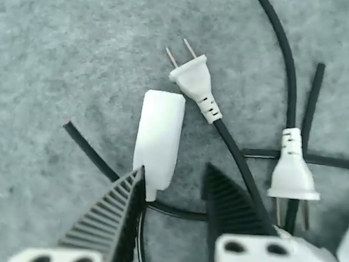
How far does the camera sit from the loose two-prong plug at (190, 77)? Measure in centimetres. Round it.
around 15 centimetres
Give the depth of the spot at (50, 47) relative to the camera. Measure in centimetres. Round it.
around 17 centimetres
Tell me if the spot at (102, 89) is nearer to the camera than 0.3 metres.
yes
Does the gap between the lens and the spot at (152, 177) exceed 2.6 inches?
yes
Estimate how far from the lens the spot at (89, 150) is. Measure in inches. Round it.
around 6 inches
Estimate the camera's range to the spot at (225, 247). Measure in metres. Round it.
around 0.07 metres
